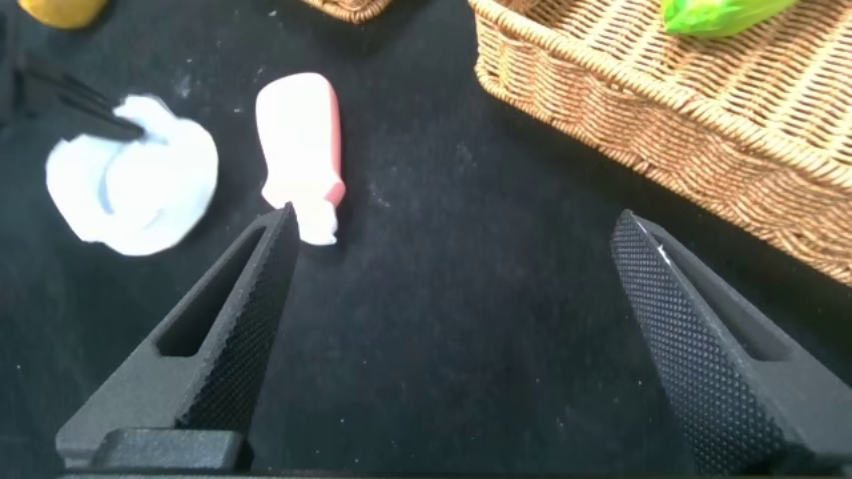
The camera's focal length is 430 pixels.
Would you mind estimating how wide the bottle seen at (297, 100) is? Roughly is fine. -> ~5 centimeters
What depth would a depth sensor at the camera report for the bottle seen at (297, 100)? Roughly is fine. -> ~28 centimeters
